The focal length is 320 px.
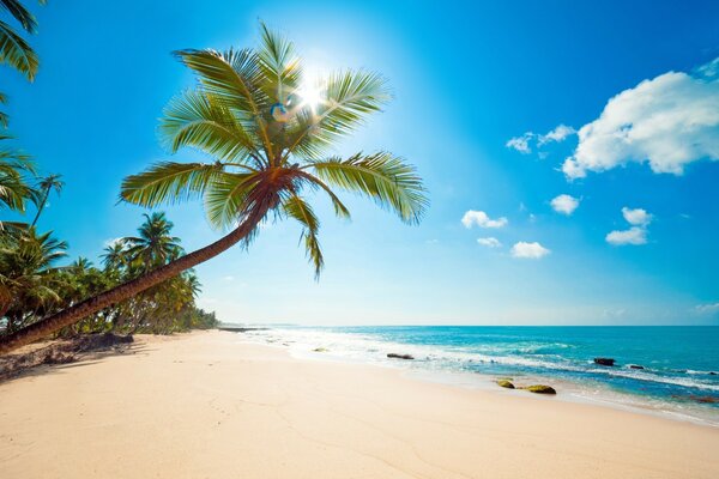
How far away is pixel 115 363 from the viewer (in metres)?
13.1

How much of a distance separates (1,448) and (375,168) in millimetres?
6393

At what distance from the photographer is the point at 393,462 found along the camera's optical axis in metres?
4.33

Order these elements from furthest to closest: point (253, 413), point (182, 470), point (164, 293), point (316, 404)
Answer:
1. point (164, 293)
2. point (316, 404)
3. point (253, 413)
4. point (182, 470)

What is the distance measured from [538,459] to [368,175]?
195 inches

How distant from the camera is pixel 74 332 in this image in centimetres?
3325

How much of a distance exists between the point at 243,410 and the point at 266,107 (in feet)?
18.6

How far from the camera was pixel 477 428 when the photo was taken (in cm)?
630

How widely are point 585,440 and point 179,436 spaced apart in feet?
23.4

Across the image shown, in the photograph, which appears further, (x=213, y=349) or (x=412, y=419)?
(x=213, y=349)

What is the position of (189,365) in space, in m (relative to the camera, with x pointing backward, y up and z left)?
(-12.77, -5.01, 6.72)

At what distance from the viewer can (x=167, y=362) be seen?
45.2 ft

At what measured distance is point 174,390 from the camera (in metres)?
7.86

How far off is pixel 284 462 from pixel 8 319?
3662 cm

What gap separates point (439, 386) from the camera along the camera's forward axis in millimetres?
11773

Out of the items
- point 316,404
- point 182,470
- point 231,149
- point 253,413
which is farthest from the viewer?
point 316,404

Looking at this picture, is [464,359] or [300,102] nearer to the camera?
[300,102]

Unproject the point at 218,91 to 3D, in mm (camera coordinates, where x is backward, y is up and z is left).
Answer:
(-4309, 1978, 1882)

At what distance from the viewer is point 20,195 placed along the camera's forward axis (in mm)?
5953

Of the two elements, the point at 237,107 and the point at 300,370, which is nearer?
the point at 237,107

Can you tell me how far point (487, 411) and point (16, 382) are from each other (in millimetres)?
13459

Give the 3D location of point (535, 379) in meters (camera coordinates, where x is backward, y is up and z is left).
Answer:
(-16.20, -7.02, -8.82)

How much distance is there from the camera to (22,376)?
10.6 meters
